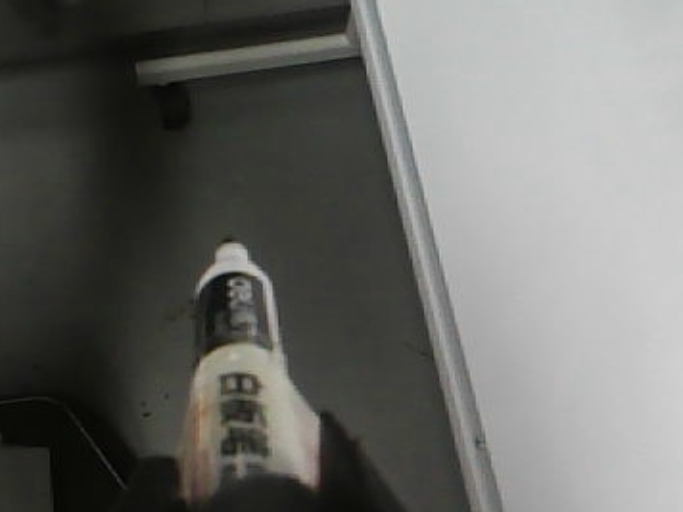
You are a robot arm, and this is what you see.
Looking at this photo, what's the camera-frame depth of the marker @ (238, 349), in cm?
13.8cm
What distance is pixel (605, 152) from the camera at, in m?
0.413m
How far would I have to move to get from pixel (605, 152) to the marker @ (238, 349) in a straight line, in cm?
30.7cm
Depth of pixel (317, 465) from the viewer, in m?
0.107m
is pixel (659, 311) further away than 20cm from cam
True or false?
true
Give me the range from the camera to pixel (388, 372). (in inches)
45.4in
